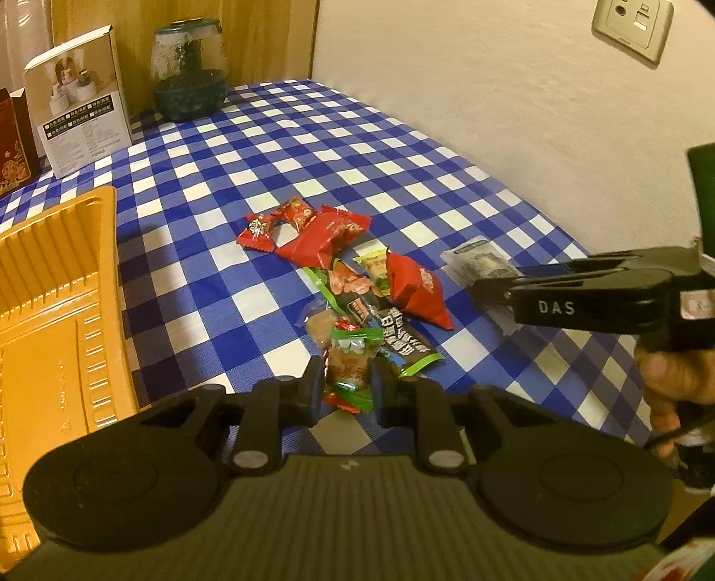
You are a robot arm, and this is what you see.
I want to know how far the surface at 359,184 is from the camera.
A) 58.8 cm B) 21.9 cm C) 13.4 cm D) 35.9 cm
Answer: D) 35.9 cm
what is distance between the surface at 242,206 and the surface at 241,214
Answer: 1.3 cm
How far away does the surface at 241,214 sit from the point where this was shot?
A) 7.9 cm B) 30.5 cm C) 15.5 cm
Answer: B) 30.5 cm
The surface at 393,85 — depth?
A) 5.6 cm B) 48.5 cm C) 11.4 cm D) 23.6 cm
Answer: B) 48.5 cm
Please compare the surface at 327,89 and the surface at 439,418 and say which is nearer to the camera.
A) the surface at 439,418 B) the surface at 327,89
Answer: A) the surface at 439,418
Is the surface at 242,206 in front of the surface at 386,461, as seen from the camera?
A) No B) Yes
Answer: A) No
